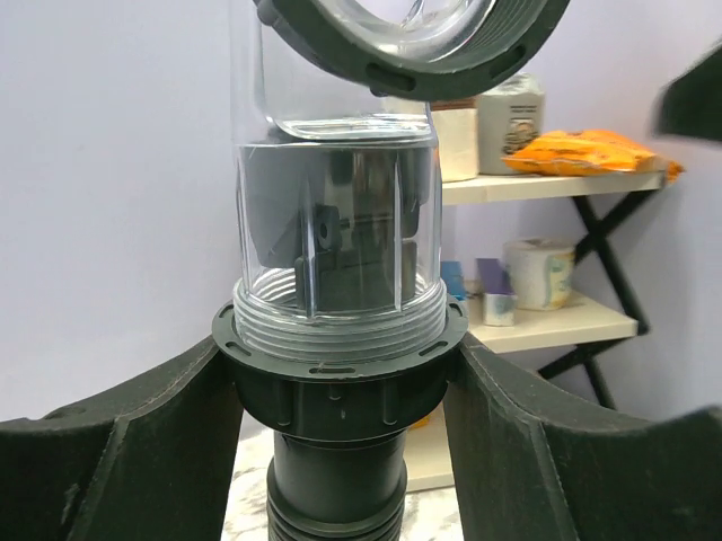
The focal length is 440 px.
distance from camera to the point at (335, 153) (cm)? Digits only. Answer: 8.7
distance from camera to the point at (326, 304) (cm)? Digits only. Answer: 9.7
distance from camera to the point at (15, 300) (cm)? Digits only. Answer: 53.6
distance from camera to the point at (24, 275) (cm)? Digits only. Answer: 53.7
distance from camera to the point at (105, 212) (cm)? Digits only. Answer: 57.8
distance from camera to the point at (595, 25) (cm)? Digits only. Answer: 67.2
